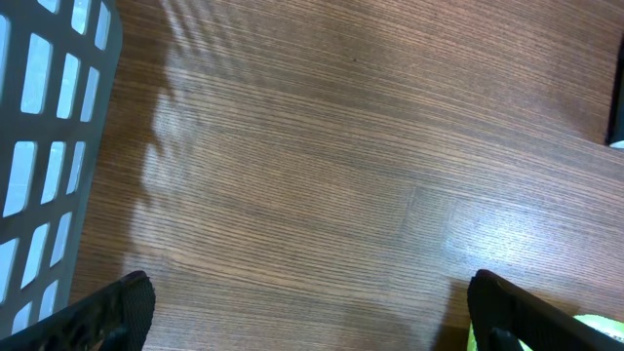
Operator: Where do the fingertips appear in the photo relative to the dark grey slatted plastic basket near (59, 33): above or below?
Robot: In the photo, the fingertips are below the dark grey slatted plastic basket near (59, 33).
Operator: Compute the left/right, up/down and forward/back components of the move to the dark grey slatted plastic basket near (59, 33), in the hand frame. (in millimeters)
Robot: Head 109mm to the left, 68mm up and 78mm forward.
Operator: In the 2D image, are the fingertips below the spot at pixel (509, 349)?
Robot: No.
